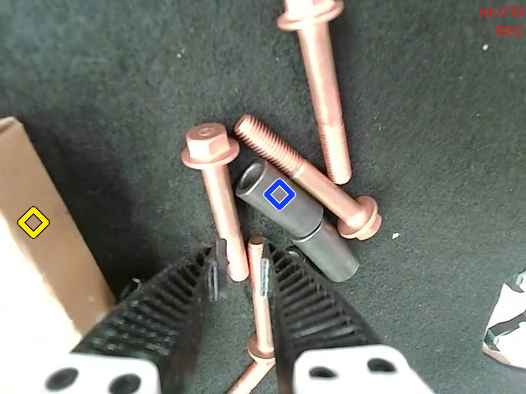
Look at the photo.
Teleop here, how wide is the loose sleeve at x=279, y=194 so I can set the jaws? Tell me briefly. A grasp on the loose sleeve at x=279, y=194 requires a jaw opening of about 2.0cm.
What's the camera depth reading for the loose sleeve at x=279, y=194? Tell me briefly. From the lens, the loose sleeve at x=279, y=194 is about 16.2cm away.
